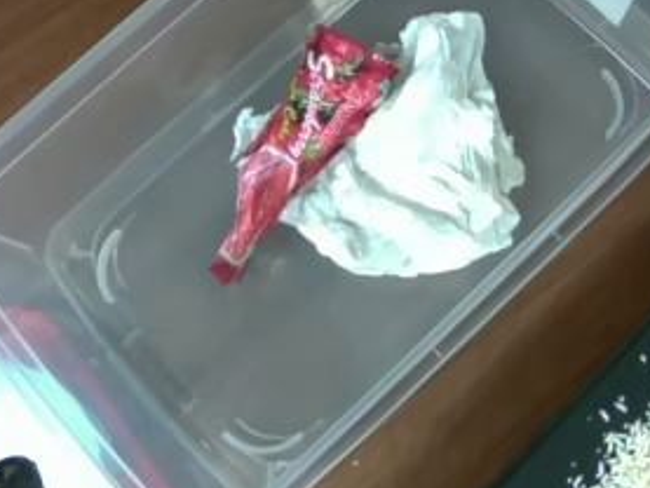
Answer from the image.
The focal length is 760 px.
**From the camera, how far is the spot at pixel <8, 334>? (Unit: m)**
~0.311 metres

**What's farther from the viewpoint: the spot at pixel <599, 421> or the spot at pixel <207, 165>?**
the spot at pixel <207, 165>

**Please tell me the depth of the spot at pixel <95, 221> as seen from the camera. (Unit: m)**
~0.417 metres

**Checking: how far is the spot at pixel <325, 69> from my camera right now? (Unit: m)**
~0.383 metres

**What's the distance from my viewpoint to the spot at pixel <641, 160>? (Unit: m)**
~0.388 metres

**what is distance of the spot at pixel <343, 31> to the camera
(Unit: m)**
~0.428 metres

